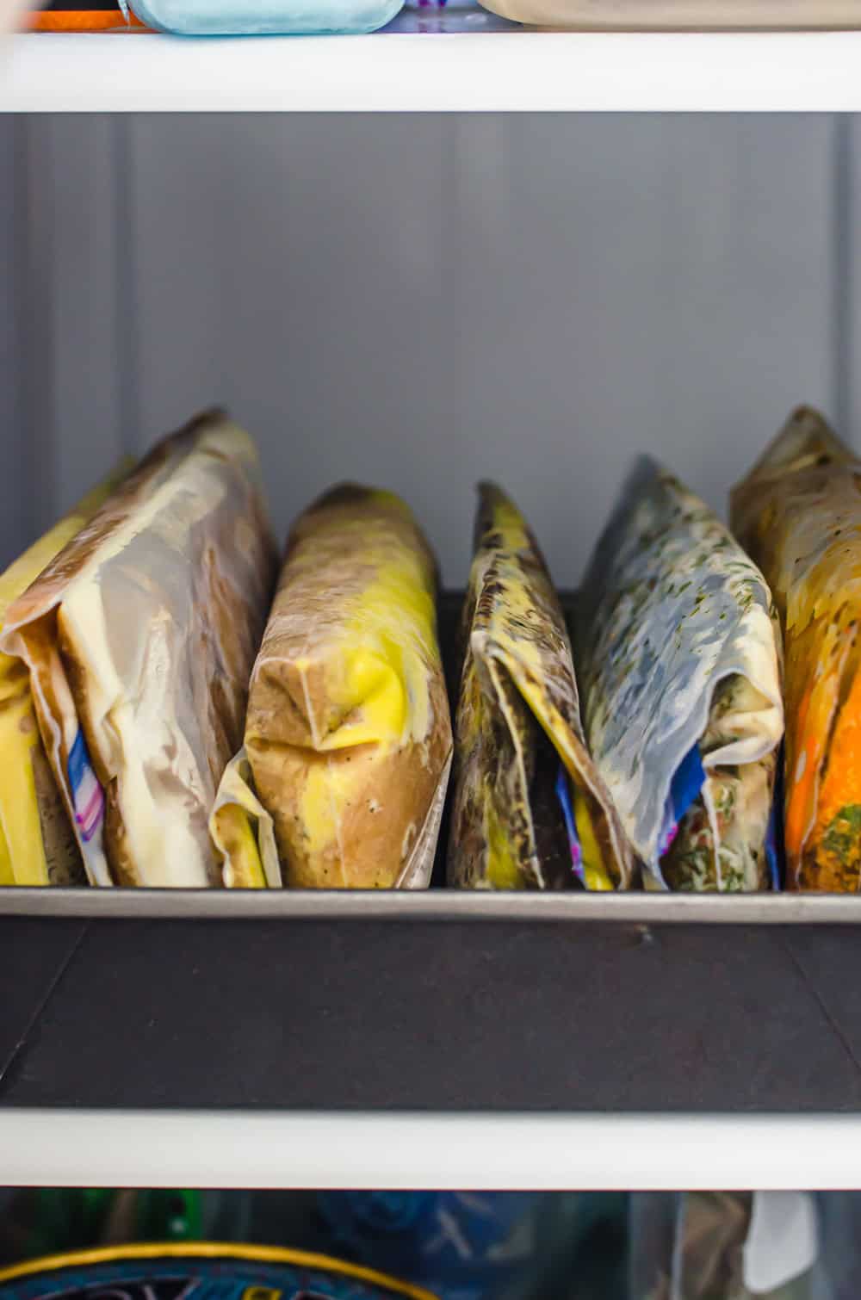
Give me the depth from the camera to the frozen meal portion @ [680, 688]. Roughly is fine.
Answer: ~69 cm.
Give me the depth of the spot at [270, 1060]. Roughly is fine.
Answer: ~63 cm.
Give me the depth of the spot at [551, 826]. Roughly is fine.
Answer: ~70 cm.
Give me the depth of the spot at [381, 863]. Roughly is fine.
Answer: ~68 cm.
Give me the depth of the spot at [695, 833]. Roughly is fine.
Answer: ~69 cm.
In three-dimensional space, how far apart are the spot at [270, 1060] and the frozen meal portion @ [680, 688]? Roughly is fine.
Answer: ~21 cm.
